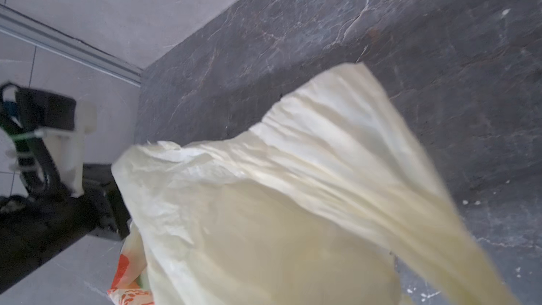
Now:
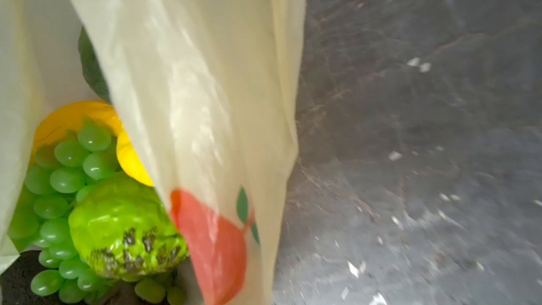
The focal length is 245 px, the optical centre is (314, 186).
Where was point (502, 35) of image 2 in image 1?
[425, 90]
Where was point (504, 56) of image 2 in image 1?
[426, 103]
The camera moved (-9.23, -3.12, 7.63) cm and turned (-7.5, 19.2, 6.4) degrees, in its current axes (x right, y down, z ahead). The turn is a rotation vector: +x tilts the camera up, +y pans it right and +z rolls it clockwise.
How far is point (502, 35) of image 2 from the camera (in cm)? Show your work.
In image 1: (425, 90)
Lens distortion: small, but non-square pixels can throw off triangulation
Depth: about 13.7 cm
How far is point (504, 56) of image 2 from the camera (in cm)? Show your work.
In image 1: (426, 103)
Lens distortion: small, but non-square pixels can throw off triangulation
Depth: about 13.7 cm
